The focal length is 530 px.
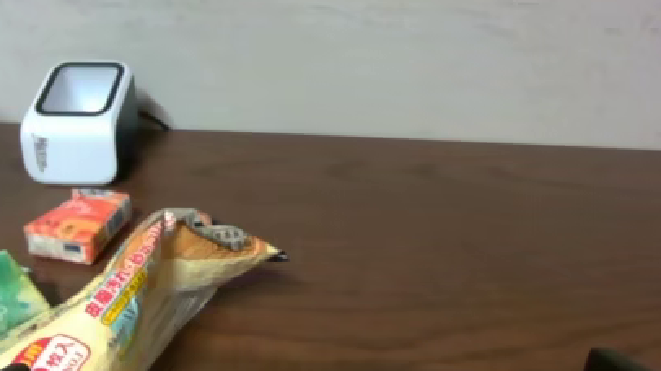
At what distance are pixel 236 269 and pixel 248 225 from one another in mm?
125

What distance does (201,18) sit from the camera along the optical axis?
55.8cm

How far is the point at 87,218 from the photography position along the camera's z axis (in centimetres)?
38.6

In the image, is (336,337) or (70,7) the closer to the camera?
(336,337)

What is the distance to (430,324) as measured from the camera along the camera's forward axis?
0.35m

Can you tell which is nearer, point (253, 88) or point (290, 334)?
point (290, 334)

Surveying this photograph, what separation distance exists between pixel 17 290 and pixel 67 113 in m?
0.22

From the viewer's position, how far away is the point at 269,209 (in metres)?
0.47

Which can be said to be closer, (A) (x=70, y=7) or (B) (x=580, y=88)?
(A) (x=70, y=7)

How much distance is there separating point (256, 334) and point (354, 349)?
0.06 meters

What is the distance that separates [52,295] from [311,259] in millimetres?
186

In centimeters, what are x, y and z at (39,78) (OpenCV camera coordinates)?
(-33.2, -12.2, 58.8)

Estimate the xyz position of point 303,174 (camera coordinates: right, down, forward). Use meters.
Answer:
(-0.027, -0.010, 0.525)

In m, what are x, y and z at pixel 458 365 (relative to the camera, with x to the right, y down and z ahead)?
(0.076, 0.108, 0.317)

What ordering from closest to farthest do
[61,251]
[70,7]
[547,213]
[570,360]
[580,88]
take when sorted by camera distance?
[570,360] < [61,251] < [547,213] < [70,7] < [580,88]

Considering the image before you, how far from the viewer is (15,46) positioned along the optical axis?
571mm

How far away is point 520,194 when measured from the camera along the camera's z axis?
511 millimetres

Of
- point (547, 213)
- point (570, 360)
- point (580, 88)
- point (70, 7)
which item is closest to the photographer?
point (570, 360)

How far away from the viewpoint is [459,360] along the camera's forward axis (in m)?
0.32

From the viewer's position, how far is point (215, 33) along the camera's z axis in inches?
22.24

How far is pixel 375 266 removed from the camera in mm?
400

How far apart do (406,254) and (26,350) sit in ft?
0.90

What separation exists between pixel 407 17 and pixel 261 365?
1.291ft
